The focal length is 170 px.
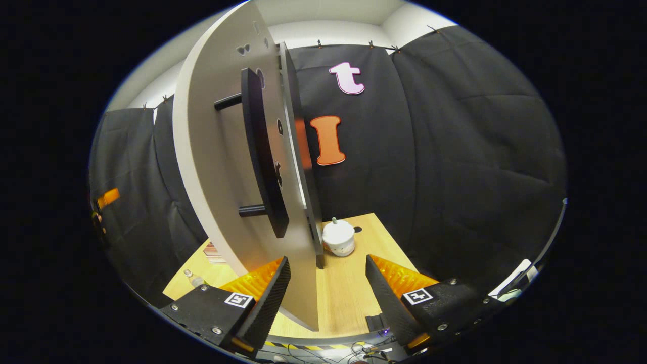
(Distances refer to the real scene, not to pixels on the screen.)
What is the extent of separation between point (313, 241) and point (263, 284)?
442mm

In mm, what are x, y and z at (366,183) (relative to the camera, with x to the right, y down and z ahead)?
(273, -15, 983)

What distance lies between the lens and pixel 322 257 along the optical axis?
58.9 centimetres

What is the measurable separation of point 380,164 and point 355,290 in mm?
788

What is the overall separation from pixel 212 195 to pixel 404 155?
40.32 inches

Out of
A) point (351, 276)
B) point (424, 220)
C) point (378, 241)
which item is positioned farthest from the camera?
point (424, 220)

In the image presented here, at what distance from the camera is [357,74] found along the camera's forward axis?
778 millimetres

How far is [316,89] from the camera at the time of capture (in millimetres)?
820

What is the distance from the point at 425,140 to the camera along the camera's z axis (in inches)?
30.52

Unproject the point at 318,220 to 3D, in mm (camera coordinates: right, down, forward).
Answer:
(-17, 139, 555)

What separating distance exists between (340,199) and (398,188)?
38.6 centimetres

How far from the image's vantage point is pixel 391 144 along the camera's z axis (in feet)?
2.942

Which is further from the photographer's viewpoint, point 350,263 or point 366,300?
point 350,263

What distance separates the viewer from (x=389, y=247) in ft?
2.023

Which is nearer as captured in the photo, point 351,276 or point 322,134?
point 351,276

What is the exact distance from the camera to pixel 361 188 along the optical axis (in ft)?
3.264

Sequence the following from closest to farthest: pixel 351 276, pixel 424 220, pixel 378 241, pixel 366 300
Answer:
pixel 366 300, pixel 351 276, pixel 378 241, pixel 424 220

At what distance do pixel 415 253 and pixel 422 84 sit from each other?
129.5 centimetres

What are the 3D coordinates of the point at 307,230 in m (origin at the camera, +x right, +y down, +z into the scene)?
(-0.046, 0.147, 0.449)

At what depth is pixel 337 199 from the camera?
102.7 cm

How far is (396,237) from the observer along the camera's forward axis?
107.4 centimetres

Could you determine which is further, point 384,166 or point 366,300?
point 384,166

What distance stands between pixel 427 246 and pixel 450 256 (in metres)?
0.229
